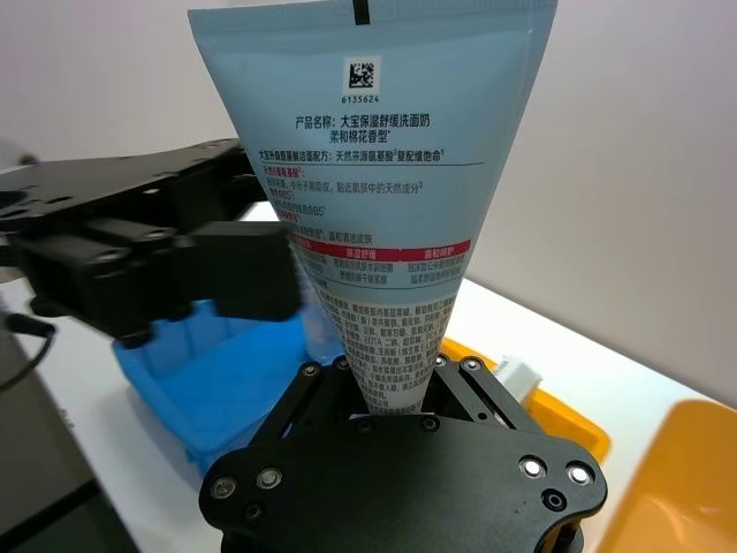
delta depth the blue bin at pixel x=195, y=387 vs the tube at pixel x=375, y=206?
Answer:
15.2 inches
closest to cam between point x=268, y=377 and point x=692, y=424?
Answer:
point x=692, y=424
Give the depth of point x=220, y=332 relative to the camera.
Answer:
20.5 inches
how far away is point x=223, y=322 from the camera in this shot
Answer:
20.5 inches
